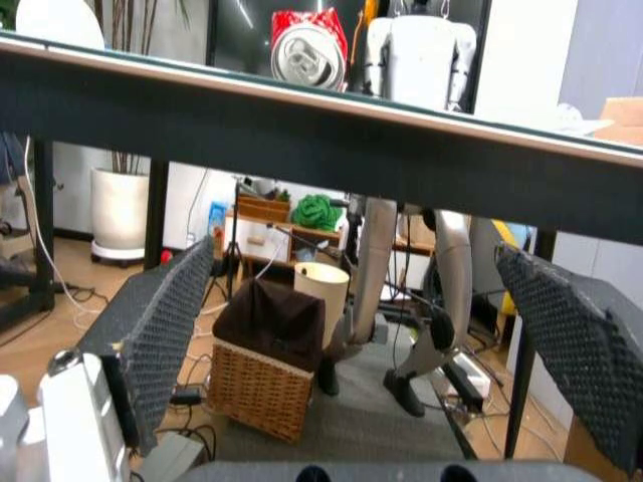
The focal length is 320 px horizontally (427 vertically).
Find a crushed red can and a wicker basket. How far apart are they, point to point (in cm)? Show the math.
Crushed red can: pixel (308, 44), depth ≈ 22.6 cm
Wicker basket: pixel (262, 392), depth ≈ 95.5 cm
Gap in the image plane ≈ 46.9 cm
Depth gap = 95.5 − 22.6 = 72.9 cm
Distance = √(gap in the image plane² + depth gap²) = √(46.9² + 72.9²) = 86.7 cm
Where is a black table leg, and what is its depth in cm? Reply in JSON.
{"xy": [157, 196], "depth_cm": 90.6}
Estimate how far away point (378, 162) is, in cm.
21.7
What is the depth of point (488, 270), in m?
2.21
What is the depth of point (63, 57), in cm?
20.5
